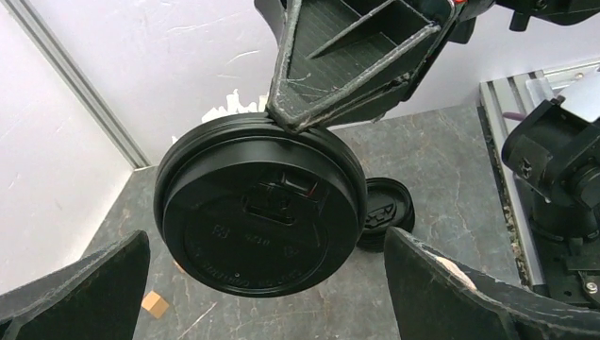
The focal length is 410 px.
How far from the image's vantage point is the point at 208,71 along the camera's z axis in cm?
75.7

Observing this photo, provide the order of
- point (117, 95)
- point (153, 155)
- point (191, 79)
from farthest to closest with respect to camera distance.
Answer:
point (153, 155) → point (117, 95) → point (191, 79)

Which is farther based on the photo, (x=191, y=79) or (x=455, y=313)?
(x=191, y=79)

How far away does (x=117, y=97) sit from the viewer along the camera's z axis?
32.58 inches

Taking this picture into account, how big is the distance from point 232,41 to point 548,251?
557 millimetres

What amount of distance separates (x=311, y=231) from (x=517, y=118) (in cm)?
54.1

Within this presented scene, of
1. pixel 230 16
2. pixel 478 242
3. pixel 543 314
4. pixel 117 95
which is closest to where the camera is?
pixel 543 314

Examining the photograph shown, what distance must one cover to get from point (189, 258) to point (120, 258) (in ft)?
0.175

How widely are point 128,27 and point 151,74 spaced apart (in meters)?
0.093

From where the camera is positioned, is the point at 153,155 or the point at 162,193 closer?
the point at 162,193

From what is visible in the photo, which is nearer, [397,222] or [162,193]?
[162,193]

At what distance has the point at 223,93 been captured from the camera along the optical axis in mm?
784

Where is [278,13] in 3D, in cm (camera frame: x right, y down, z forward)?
(-1.1, -8.1, 21.5)

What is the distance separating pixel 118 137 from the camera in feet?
2.893

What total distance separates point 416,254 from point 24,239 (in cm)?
74.3

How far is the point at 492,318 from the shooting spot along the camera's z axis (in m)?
0.078

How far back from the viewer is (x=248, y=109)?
31.32 inches

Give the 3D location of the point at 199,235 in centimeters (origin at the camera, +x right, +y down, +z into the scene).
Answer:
(-4.0, 2.6, 16.0)

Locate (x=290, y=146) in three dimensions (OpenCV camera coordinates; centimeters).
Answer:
(-0.4, -0.8, 14.7)

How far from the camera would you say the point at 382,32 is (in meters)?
0.189

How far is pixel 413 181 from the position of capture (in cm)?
59.2

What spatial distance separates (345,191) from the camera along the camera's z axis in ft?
0.501

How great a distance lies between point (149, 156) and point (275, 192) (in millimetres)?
854
